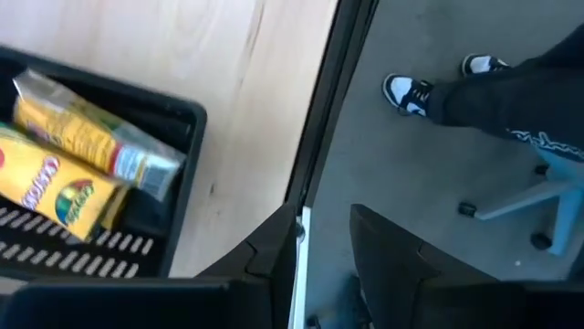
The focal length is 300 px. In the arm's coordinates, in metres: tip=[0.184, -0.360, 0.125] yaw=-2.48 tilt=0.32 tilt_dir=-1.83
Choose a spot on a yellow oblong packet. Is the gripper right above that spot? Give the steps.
Yellow oblong packet: pixel (49, 183)
Where the gripper would land: (270, 170)
Offset right in the image ≈ -0.127 m
Offset up in the image ≈ 0.003 m
Image right, in the arm's axes = (cos(yaw), sin(yaw)) = (cos(-2.48), sin(-2.48)) = (-0.789, -0.614)
Image up, in the arm's axes = (-sin(yaw), cos(yaw)) = (0.614, -0.789)
Move = offset right · image right + offset up · image up = -0.127 · (-0.789, -0.614) + 0.003 · (0.614, -0.789) = (0.102, 0.076) m
Goal = tip + move = (0.184, -0.360) + (0.102, 0.076) = (0.286, -0.284) m
Distance to move = √(0.102² + 0.076²) = 0.127 m
Lined up (within 0.02 m)? 0.127 ≥ 0.02, so no
